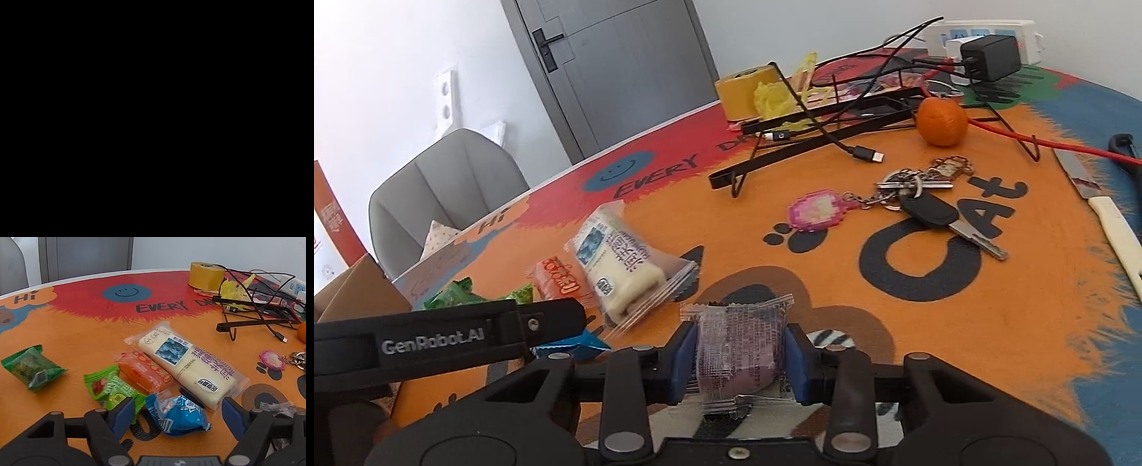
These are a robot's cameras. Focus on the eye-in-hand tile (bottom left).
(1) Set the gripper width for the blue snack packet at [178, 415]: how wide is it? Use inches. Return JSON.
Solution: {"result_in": 2}
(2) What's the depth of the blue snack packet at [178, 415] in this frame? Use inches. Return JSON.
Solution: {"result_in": 6}
